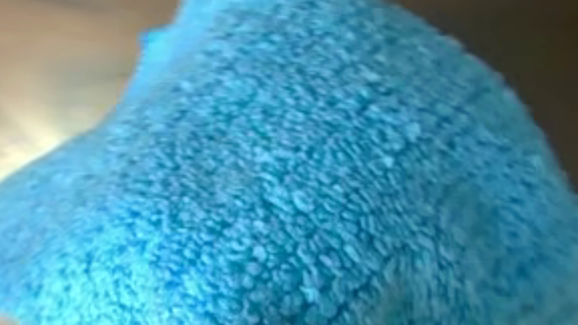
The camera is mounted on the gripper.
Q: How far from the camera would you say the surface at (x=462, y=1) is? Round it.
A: approx. 0.28 metres
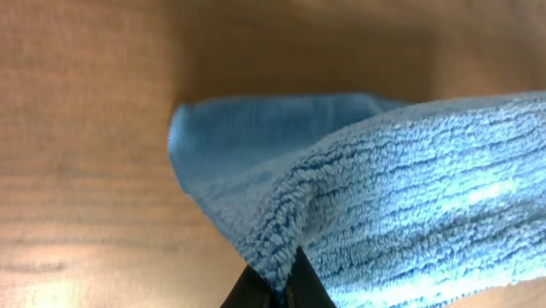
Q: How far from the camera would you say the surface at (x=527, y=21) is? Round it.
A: approx. 0.44 metres
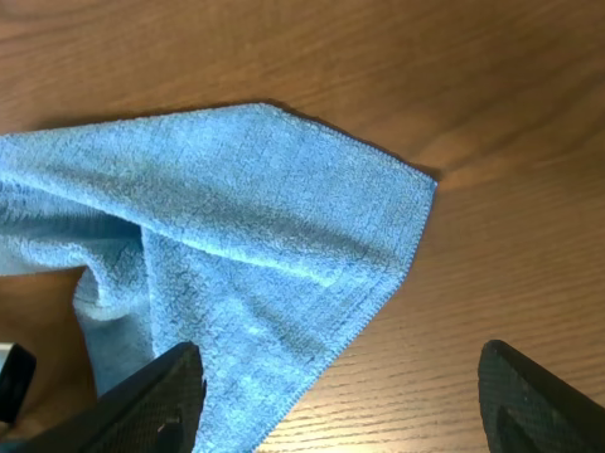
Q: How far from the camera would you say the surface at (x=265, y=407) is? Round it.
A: approx. 0.26 metres
